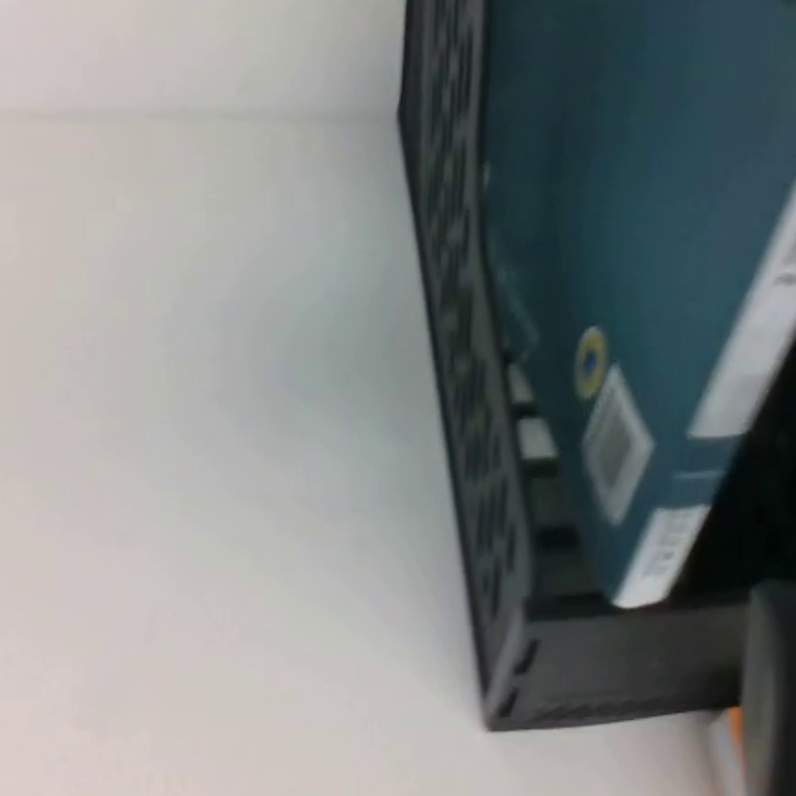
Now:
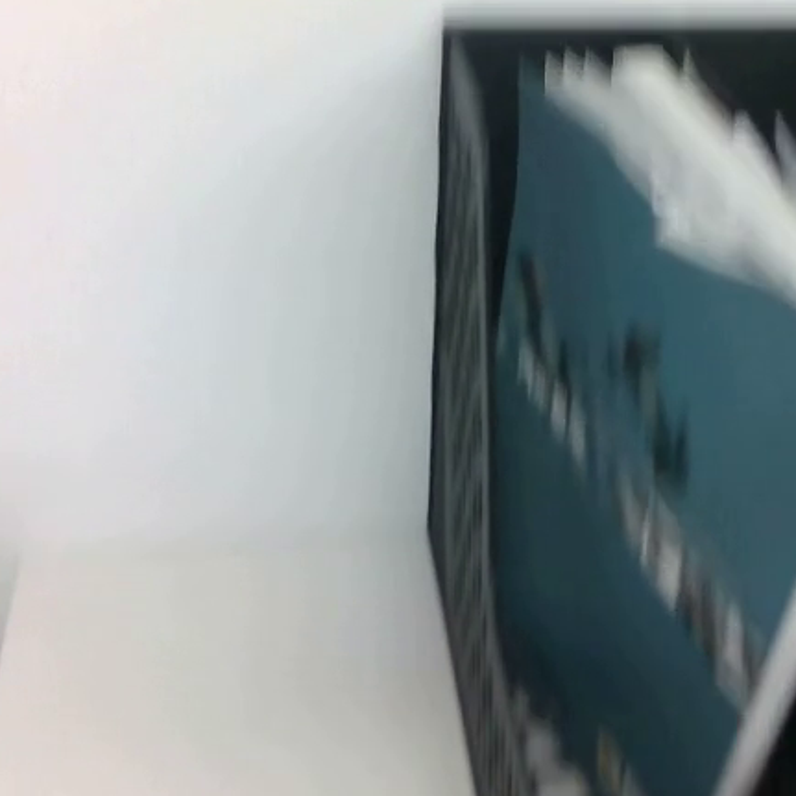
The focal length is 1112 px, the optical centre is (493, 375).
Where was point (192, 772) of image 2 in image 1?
[137, 384]
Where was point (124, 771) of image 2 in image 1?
[58, 377]
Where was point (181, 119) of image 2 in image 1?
out of view
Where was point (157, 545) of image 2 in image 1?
[92, 127]
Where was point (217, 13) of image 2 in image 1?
out of view
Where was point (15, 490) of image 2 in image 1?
out of view
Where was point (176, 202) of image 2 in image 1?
out of view
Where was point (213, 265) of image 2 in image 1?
out of view
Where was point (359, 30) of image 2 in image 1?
out of view
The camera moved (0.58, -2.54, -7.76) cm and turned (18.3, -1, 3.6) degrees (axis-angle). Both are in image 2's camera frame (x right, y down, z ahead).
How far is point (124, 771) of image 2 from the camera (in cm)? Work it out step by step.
Same point in image 1: (58, 377)
Lens distortion: small
Corrected for the turn = (58, 377) rotated by (-18.3, 1, -3.6) degrees = (69, 773)
Shift in x = 69 - 124 = -55 px
Pixels from centre = 69 - 493 = -424 px
Depth = (focal length * move right - pixels from centre * move ahead) / shift = (1112 * 0.58 - (-424) * (-7.76)) / (-55) = (644.96 - 3290.24) / (-55) = -2645.28 / (-55) = 48.1 cm
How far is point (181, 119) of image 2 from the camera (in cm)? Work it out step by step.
Same point in image 1: out of view, so can't triangulate
Depth by eye: about 42.9 cm
